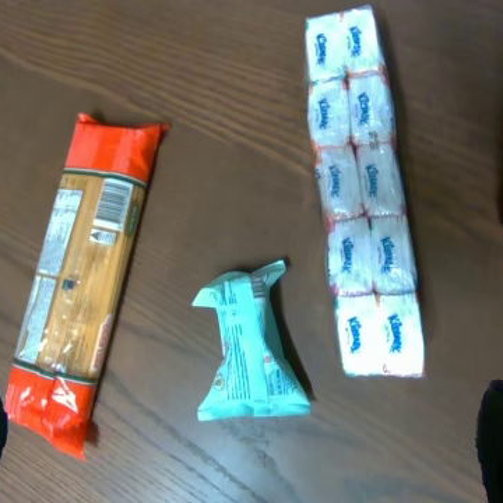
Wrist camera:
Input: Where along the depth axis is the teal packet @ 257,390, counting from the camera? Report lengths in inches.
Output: 13.5 inches.
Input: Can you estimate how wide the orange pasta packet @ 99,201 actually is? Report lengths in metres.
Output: 0.080 metres.
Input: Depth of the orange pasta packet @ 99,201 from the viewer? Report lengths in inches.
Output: 16.0 inches.
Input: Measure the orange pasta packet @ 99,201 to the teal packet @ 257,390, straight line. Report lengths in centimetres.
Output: 21.1 centimetres.
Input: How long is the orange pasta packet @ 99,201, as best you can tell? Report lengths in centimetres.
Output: 27.7 centimetres.
